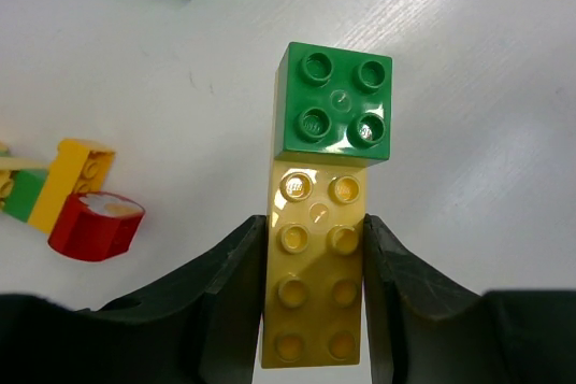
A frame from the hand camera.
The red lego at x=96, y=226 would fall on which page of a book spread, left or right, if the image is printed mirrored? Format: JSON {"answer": "right"}
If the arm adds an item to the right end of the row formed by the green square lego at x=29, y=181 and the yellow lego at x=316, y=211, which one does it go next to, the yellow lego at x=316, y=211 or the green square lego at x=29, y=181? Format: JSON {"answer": "the yellow lego"}
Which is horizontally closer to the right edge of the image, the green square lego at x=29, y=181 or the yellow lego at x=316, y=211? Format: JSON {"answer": "the yellow lego"}
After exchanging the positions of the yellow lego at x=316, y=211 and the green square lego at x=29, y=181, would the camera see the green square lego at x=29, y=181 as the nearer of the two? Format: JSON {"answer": "yes"}
